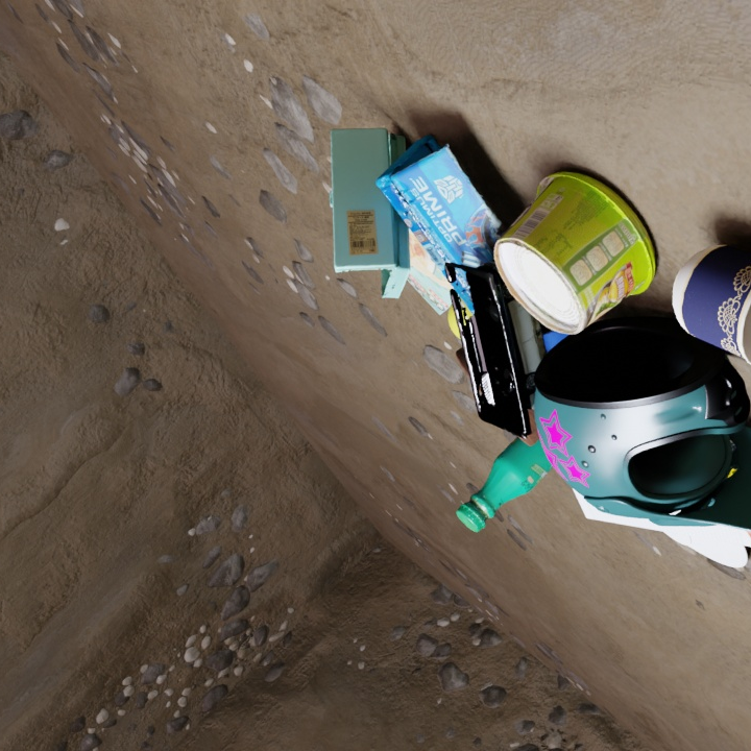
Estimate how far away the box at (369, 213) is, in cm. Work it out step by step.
Opposite edges: (376, 128), (382, 298)
Physical size ≈ 19.2 cm
Apparent size = √((382 − 376)² + (298 − 128)²) = 170 px
Focal length ≈ 960 px
Depth = focal length × physical size ÷ apparent size = 960 × 19.2 ÷ 170 = 108.4 cm
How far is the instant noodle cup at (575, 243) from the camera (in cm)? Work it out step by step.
Opposite edges: (539, 184), (646, 290)
Physical size ≈ 14.6 cm
Apparent size = √((646 − 539)² + (290 − 184)²) = 151 px
Depth = focal length × physical size ÷ apparent size = 960 × 14.6 ÷ 151 = 92.8 cm
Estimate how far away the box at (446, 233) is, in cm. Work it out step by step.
Opposite edges: (381, 174), (473, 310)
Physical size ≈ 18.2 cm
Apparent size = √((473 − 381)² + (310 − 174)²) = 164 px
Depth = focal length × physical size ÷ apparent size = 960 × 18.2 ÷ 164 = 106.5 cm
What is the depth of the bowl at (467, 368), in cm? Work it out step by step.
Opposite edges: (459, 349), (534, 443)
Physical size ≈ 14.7 cm
Apparent size = √((534 − 459)² + (443 − 349)²) = 120 px
Depth = focal length × physical size ÷ apparent size = 960 × 14.7 ÷ 120 = 117.6 cm
